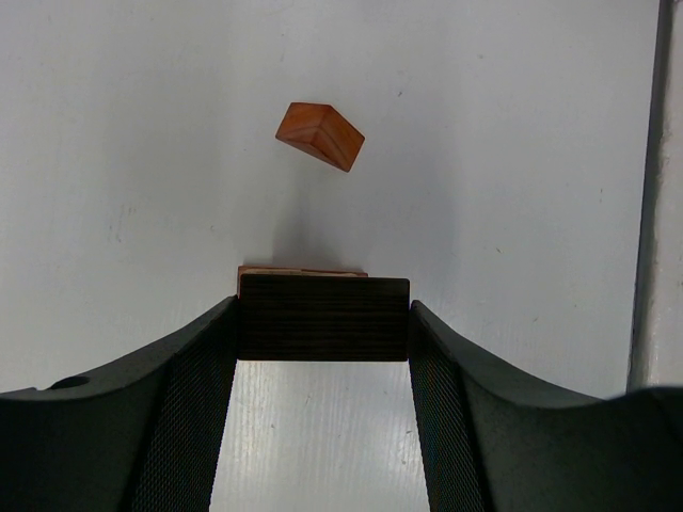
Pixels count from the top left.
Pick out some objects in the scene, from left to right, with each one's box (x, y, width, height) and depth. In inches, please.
1. reddish brown wooden block: [237, 265, 131, 32]; 11.3 in
2. brown wooden triangular block: [275, 102, 90, 70]; 10.8 in

